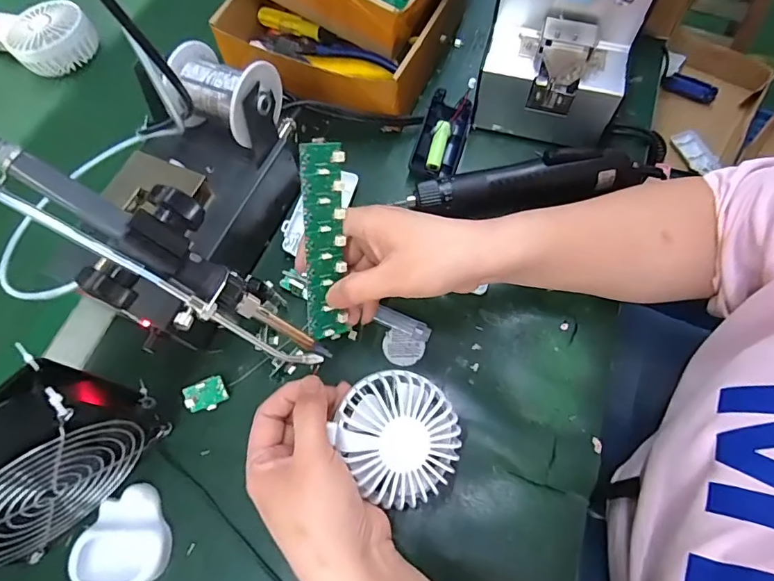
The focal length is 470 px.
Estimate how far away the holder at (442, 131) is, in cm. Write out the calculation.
Edges: (471, 81), (438, 179)
Physical span parallel to the image plane ≈ 10.1 cm
Apparent span = √((471 - 438)² + (179 - 81)²) = 103 px
Distance = focal length · physical span / apparent span = 470 · 10.1 / 103 = 46.1 cm
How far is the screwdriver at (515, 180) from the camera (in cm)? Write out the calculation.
Edges: (406, 208), (641, 162)
Physical span parallel to the image plane ≈ 21.5 cm
Apparent span = √((641 - 406)² + (208 - 162)²) = 239 px
Distance = focal length · physical span / apparent span = 470 · 21.5 / 239 = 42.3 cm
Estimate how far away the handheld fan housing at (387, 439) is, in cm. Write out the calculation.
Edges: (395, 370), (395, 510)
Physical span parallel to the image plane ≈ 9.4 cm
Apparent span = 510 - 370 = 140 px
Distance = focal length · physical span / apparent span = 470 · 9.4 / 140 = 31.6 cm
